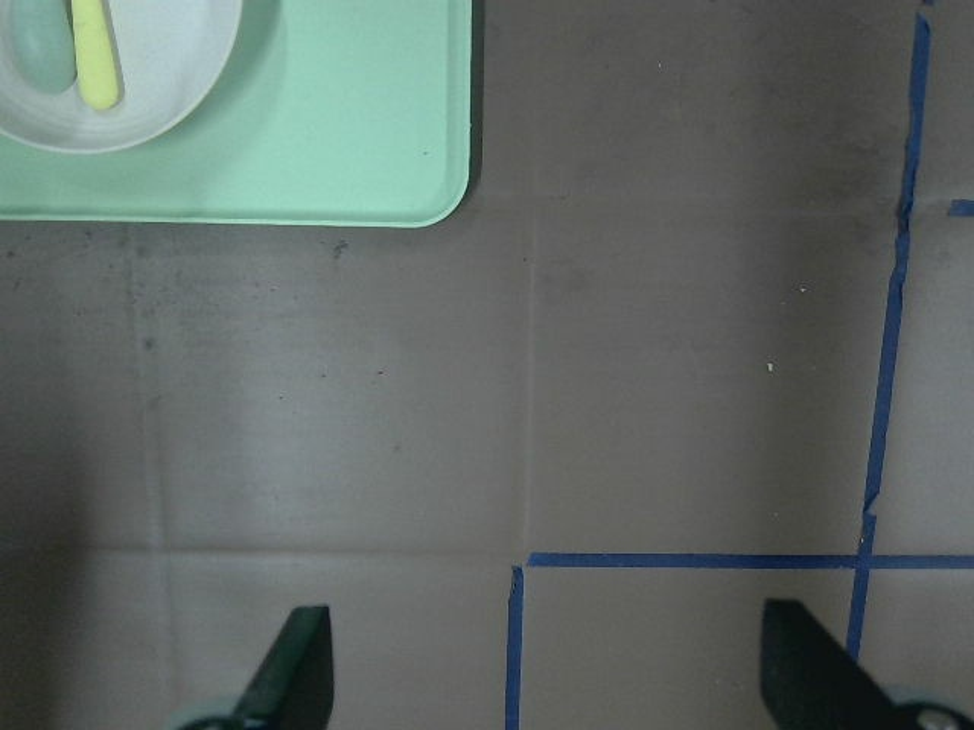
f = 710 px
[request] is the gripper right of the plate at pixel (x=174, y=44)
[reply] Yes
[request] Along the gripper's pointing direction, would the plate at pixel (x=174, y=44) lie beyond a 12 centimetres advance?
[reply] Yes
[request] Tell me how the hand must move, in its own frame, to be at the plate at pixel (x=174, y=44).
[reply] Left 20.0 centimetres, then up 21.8 centimetres, then forward 28.4 centimetres
